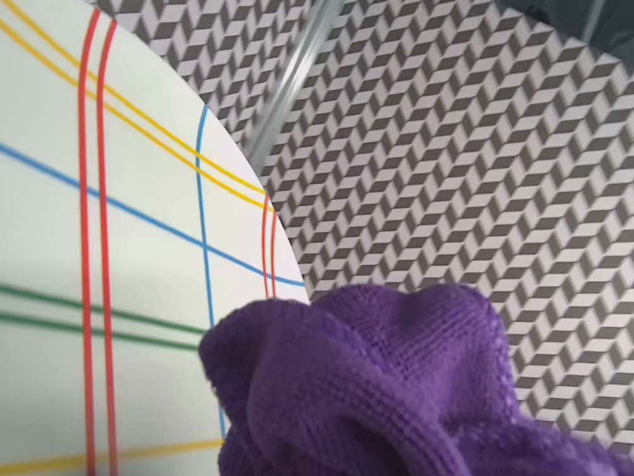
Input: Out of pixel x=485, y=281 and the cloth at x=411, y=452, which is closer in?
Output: The cloth at x=411, y=452
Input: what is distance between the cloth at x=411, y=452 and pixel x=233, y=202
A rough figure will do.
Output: 15 cm
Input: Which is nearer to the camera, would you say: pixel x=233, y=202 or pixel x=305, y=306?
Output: Pixel x=305, y=306
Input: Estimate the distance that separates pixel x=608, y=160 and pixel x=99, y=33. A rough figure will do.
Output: 68 cm
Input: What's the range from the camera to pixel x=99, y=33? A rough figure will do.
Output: 15 cm
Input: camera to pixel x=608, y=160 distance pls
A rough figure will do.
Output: 62 cm
